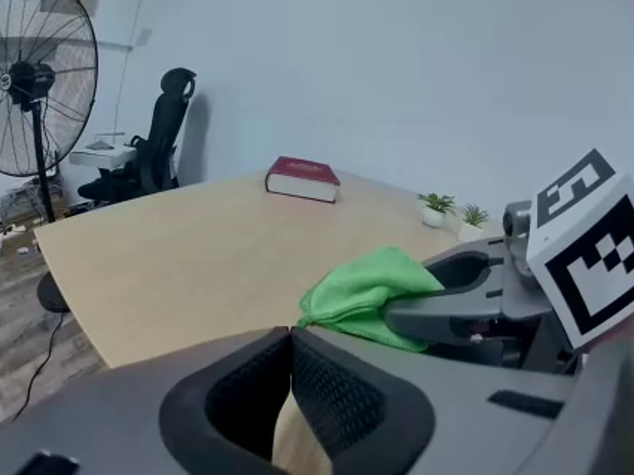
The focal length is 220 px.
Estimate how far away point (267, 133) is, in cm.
122.0
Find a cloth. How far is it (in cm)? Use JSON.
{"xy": [350, 297], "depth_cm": 17.6}
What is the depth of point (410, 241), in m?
0.406
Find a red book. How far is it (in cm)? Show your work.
Location: (293, 177)
Endpoints: (268, 172), (338, 185)
Size in pixels = sqrt((338 - 268)^2 + (185 - 172)^2) = 71 px
Physical size: about 16.8 cm
Distance = focal length * physical size / size in pixels = 220 * 16.8 / 71 = 52.1 cm
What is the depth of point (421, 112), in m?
0.828
